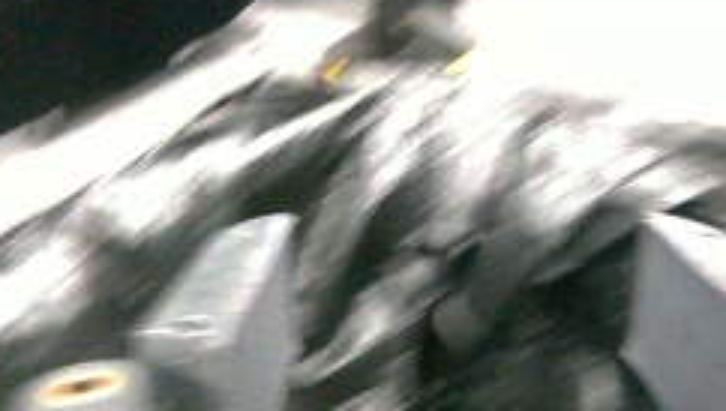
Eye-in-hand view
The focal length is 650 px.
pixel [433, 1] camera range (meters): 1.64
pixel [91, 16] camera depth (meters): 1.34
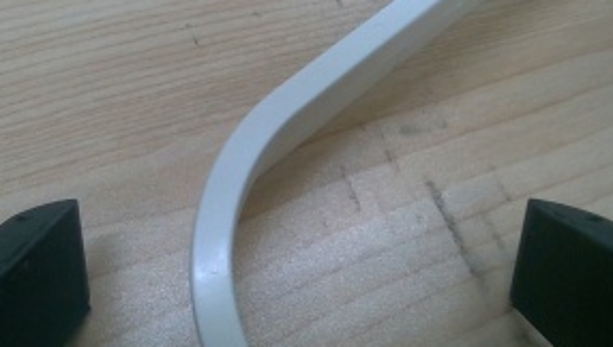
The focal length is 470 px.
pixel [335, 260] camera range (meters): 0.10
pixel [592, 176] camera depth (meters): 0.12
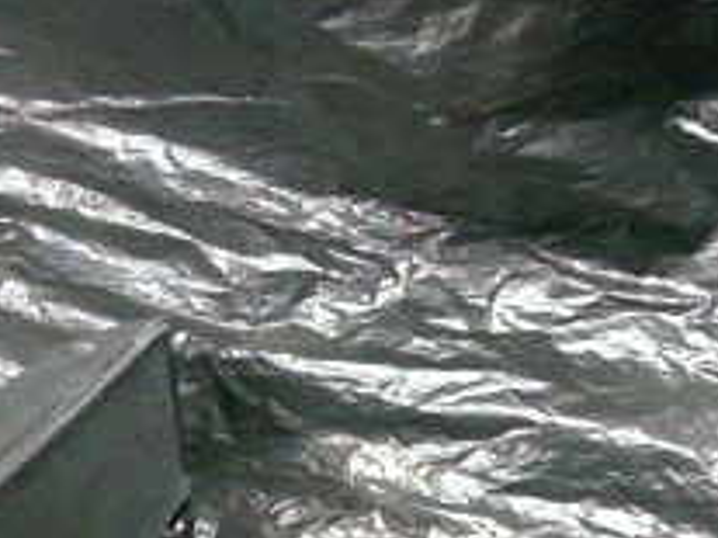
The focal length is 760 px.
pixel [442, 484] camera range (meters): 0.09
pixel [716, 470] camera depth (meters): 0.09
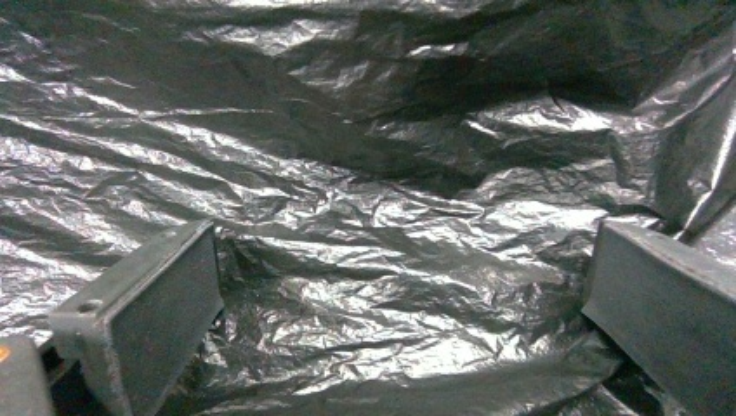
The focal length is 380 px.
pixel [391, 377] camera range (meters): 0.09
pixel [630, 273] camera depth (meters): 0.07
